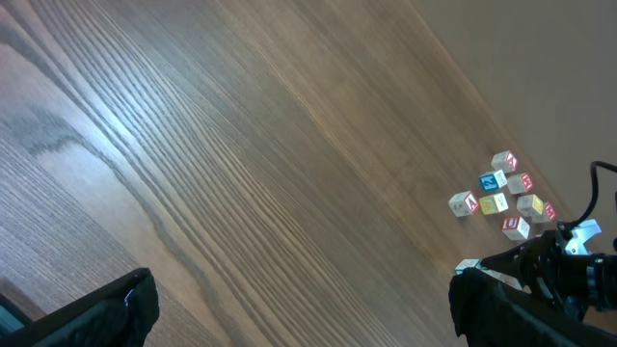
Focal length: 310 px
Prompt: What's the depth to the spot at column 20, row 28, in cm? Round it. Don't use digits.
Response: thirty centimetres

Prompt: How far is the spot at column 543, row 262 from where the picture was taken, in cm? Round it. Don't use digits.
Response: thirty-seven centimetres

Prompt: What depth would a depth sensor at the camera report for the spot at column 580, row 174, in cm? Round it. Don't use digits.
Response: sixty-four centimetres

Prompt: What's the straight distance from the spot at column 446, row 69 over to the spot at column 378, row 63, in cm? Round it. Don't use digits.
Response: eighteen centimetres

